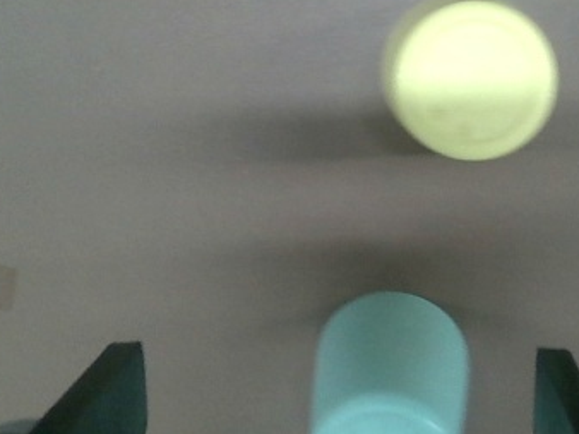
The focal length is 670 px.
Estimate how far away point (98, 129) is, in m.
0.32
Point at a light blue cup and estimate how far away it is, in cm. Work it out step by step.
Pixel: (391, 383)
Edges: (313, 401), (463, 418)
Size in the image = √((463 - 313)² + (418 - 401)²) = 151 px
Actual size ≈ 6.1 cm
Depth = focal length · actual size / size in the image = 670 · 6.1 / 151 = 27.1 cm
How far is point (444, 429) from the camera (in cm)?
24.8
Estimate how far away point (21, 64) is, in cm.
32.1
